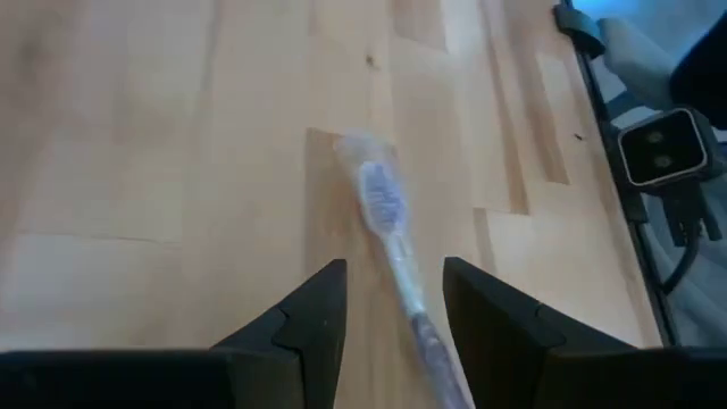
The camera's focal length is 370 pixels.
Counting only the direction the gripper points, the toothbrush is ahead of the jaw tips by 50 mm.
